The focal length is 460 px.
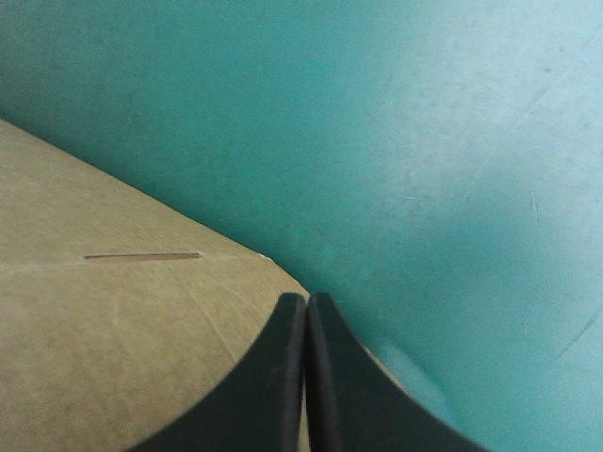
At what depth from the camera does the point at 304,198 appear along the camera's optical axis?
0.241m

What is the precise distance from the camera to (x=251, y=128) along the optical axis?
0.249 metres

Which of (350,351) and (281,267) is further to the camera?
(281,267)

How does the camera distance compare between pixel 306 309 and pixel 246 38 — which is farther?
pixel 246 38

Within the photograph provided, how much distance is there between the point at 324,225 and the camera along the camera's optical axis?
0.238 m

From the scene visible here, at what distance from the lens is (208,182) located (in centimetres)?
26.2

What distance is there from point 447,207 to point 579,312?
69 mm

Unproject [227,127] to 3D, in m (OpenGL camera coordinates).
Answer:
(-0.040, 0.042, -0.255)

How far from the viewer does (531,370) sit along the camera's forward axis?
20.7cm

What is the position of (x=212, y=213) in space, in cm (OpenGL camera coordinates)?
(-5.0, -0.5, -26.3)

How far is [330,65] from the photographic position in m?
0.230

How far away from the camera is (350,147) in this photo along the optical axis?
9.04 inches

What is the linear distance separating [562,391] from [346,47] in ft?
0.600

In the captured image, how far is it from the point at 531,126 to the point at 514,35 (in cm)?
3.9

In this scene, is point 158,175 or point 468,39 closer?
point 468,39

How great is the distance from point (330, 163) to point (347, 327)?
5.61 inches

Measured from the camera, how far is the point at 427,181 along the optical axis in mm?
217

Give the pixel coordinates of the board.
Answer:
[113,330]
